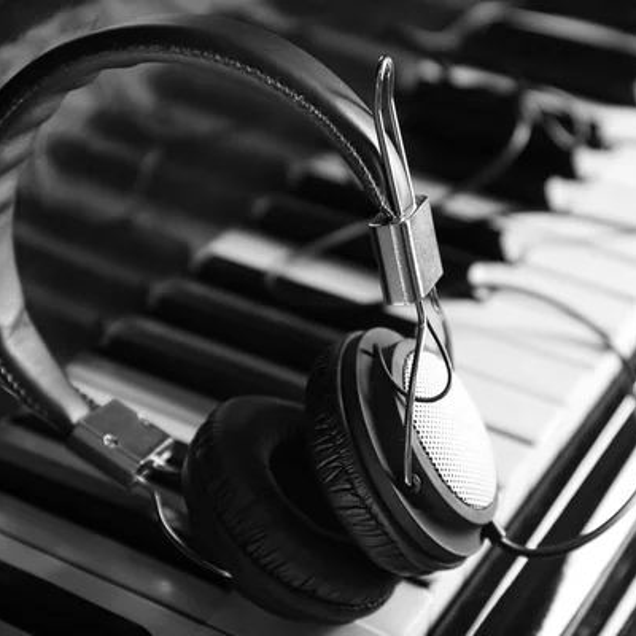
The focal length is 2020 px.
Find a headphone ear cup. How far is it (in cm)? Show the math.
Pixel: (355, 479)
Edges: (310, 372), (399, 574)
Size in the image = sqrt((399 - 310)**2 + (574 - 372)**2) = 221 px
True size ~ 5.7 cm
Depth = focal length * true size / size in the image = 2020 * 5.7 / 221 = 52.1 cm
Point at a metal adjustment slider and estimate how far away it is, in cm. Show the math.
Pixel: (407, 212)
Edges: (382, 59), (411, 304)
Size in the image = sqrt((411 - 382)**2 + (304 - 59)**2) = 247 px
True size ~ 6.1 cm
Depth = focal length * true size / size in the image = 2020 * 6.1 / 247 = 49.9 cm
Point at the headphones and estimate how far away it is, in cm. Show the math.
Pixel: (261, 450)
Edges: (46, 54), (414, 574)
Size in the image = sqrt((414 - 46)**2 + (574 - 54)**2) = 637 px
True size ~ 16.9 cm
Depth = focal length * true size / size in the image = 2020 * 16.9 / 637 = 53.6 cm
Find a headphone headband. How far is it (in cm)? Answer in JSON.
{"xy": [42, 105], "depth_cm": 53.3}
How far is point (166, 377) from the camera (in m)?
0.655
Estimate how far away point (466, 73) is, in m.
0.840
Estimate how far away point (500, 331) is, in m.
0.692
